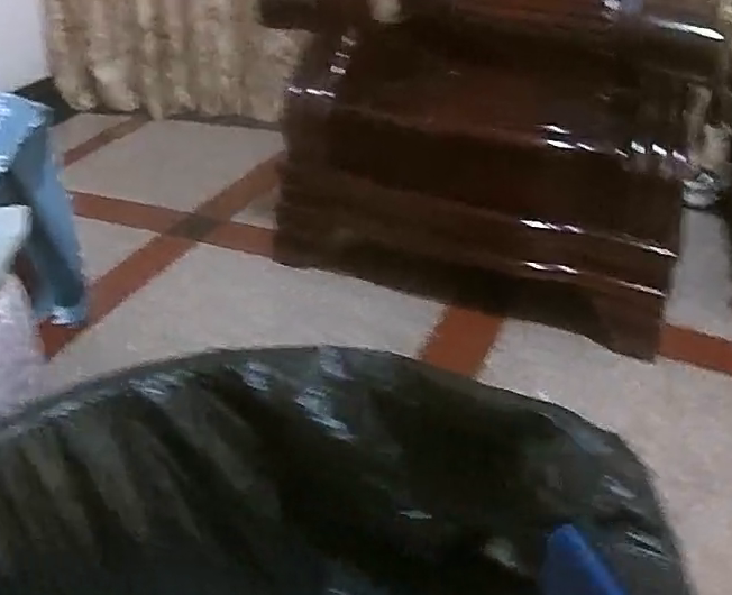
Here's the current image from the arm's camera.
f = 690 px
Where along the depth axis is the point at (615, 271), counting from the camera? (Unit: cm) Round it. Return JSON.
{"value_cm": 115}
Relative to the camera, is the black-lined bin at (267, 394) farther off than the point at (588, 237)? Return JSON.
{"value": false}
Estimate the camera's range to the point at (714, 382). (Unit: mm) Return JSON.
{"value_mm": 1133}
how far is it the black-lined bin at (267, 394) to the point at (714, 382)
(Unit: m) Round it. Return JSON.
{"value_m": 1.06}
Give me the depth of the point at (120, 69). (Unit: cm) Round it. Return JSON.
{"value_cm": 237}
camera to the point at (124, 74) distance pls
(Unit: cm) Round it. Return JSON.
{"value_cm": 237}
